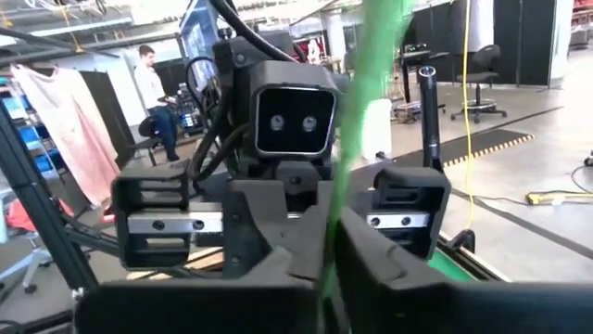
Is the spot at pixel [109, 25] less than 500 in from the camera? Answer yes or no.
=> Yes.
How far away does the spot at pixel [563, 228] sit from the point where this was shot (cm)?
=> Roughly 196.1 cm from the viewpoint.
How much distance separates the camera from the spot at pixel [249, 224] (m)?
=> It's about 0.156 m away.
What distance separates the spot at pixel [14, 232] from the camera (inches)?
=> It's 88.9 in away.
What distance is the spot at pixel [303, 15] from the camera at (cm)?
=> I'd say 537.5 cm.
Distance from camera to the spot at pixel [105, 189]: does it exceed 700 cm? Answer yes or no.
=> No.
